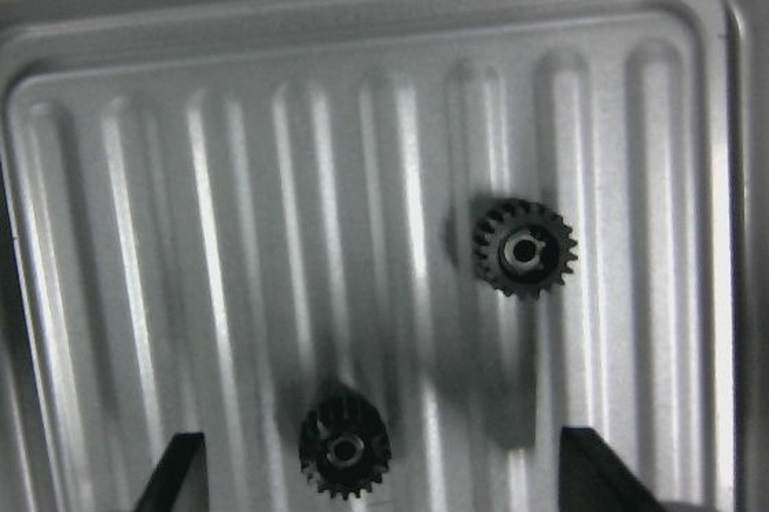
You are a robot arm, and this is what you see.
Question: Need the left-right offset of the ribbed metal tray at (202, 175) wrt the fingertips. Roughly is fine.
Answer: left: 4 centimetres

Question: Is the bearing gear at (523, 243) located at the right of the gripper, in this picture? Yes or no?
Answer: yes

